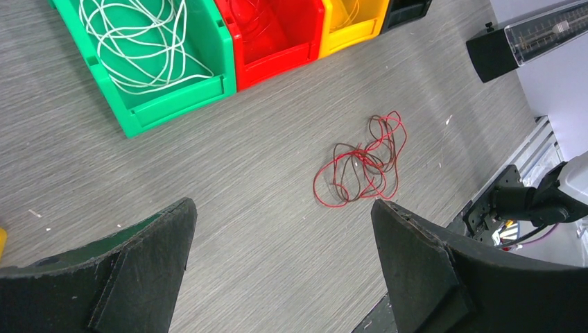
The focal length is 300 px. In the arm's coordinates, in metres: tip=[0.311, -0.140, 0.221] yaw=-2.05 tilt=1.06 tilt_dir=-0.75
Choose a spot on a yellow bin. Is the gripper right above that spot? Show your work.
Yellow bin: pixel (353, 16)
Spot straight below the gripper: (206, 204)
Error right in the image: about 0.198 m
Error up in the image: about 0.276 m
Image right, in the arm's axes = (cos(yaw), sin(yaw)) = (cos(-2.05), sin(-2.05)) = (-0.461, -0.887)
Image up, in the arm's axes = (-sin(yaw), cos(yaw)) = (0.887, -0.461)
Move = error right * image right + error up * image up = 0.198 * (-0.461, -0.887) + 0.276 * (0.887, -0.461) = (0.154, -0.303) m
Goal = tip + move = (0.311, -0.140) + (0.154, -0.303) = (0.465, -0.443) m
Distance to move = sqrt(0.154^2 + (-0.303)^2) = 0.340 m
Lined up (within 0.02 m)? 0.340 >= 0.02, so no
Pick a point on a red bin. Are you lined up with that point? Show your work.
Red bin: pixel (274, 26)
Spot straight below the gripper: (206, 204)
Error right in the image: about 0.077 m
Error up in the image: about 0.234 m
Image right, in the arm's axes = (cos(yaw), sin(yaw)) = (cos(-2.05), sin(-2.05)) = (-0.461, -0.887)
Image up, in the arm's axes = (-sin(yaw), cos(yaw)) = (0.887, -0.461)
Move = error right * image right + error up * image up = 0.077 * (-0.461, -0.887) + 0.234 * (0.887, -0.461) = (0.172, -0.176) m
Goal = tip + move = (0.311, -0.140) + (0.172, -0.176) = (0.483, -0.316) m
Distance to move = sqrt(0.172^2 + (-0.176)^2) = 0.246 m
Lined up (within 0.02 m)? 0.246 >= 0.02, so no
